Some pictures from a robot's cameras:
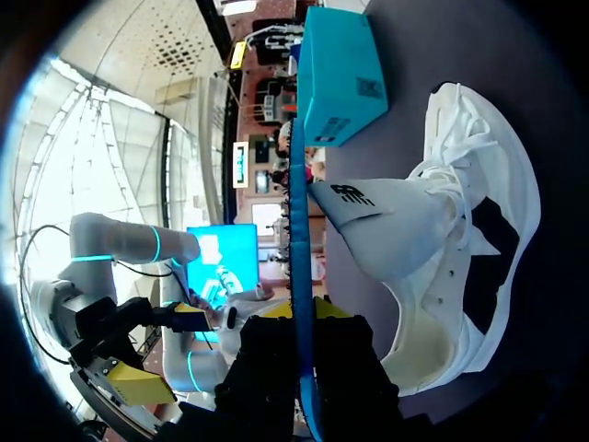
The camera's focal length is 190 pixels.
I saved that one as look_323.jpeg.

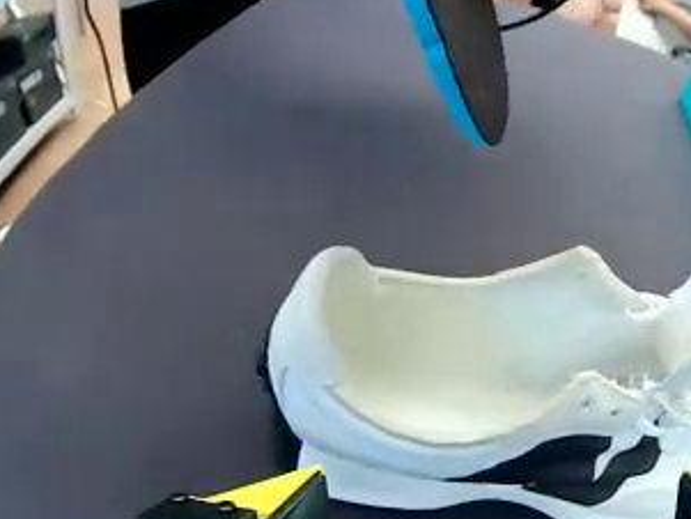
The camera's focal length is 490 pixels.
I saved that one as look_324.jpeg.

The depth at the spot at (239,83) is 1.6 feet.
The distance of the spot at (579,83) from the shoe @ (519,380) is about 1.6 feet.
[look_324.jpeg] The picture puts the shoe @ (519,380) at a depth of 0.7 feet.
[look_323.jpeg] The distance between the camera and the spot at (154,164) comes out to 13.3 feet.
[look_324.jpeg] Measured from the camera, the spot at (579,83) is 1.8 feet away.
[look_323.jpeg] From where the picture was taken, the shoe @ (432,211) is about 0.3 feet away.
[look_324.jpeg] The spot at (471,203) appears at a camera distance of 1.2 feet.
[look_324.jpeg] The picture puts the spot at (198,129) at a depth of 1.4 feet.
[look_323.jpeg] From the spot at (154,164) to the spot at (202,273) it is 16.0 feet.
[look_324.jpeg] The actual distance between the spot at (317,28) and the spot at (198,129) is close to 0.9 feet.
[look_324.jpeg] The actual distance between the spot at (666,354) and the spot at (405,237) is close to 0.7 feet.
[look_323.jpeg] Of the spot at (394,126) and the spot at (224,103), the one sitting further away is the spot at (224,103).
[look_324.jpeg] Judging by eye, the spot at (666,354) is 0.5 feet from the camera.
